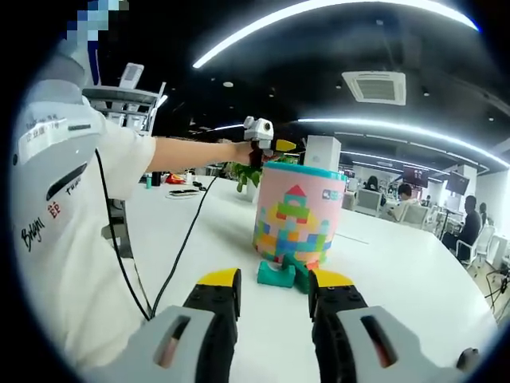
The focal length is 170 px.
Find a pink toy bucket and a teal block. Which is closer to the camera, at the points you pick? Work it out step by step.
Pink toy bucket: at (300, 197), depth ~ 30.5 cm
Teal block: at (282, 277), depth ~ 25.3 cm
Comparison: 25.3 < 30.5
Closer to the camera: teal block
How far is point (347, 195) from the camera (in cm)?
303.3
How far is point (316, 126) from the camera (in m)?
4.742
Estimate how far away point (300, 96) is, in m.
3.129
